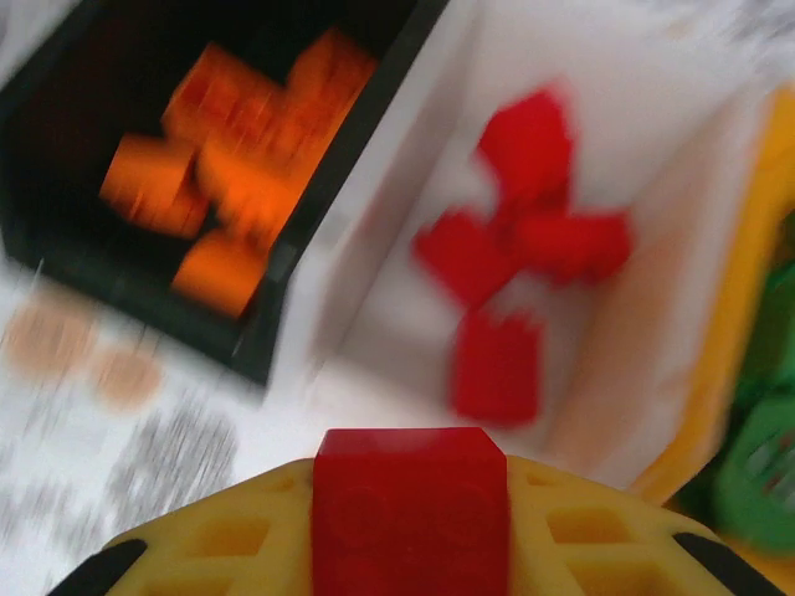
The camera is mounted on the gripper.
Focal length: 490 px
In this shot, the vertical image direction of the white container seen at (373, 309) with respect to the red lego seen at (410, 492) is up.
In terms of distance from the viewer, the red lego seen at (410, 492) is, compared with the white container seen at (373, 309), closer.
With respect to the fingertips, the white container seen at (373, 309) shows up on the left side of the frame.
